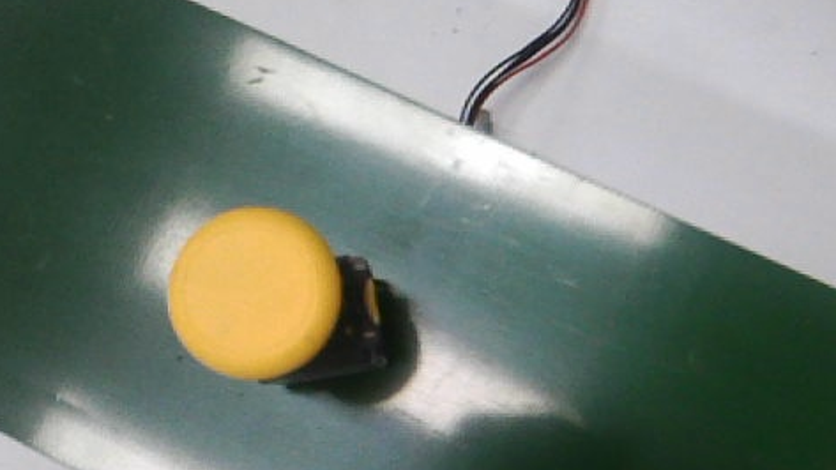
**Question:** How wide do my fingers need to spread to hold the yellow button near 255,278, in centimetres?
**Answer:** 3.6

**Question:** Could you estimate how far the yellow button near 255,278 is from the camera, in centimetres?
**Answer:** 18.2

